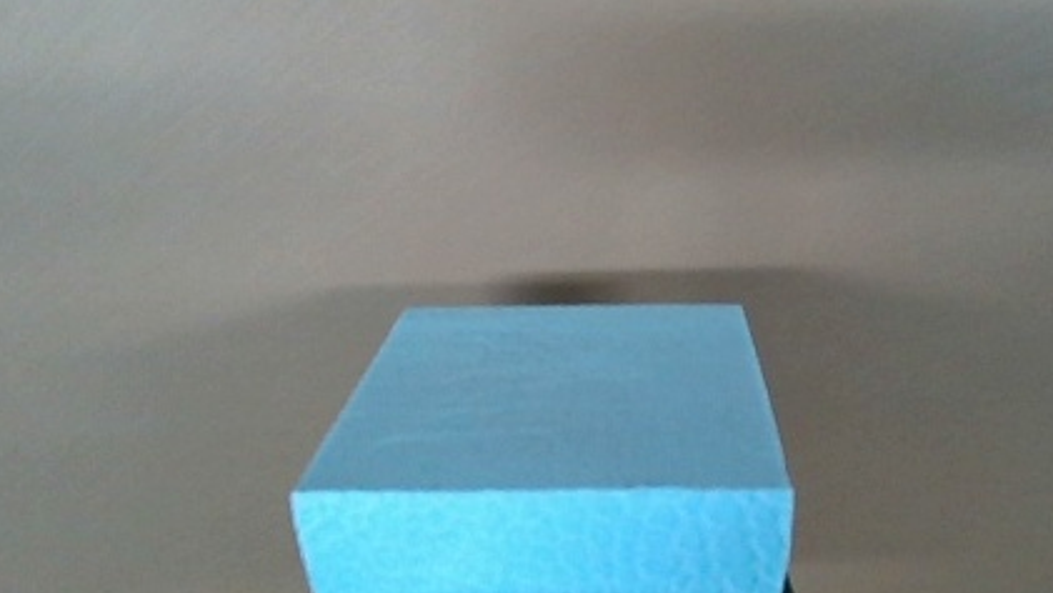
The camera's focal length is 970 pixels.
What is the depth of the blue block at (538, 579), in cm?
12.5
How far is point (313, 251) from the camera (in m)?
0.211
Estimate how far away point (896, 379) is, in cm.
22.1
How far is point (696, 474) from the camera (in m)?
0.124
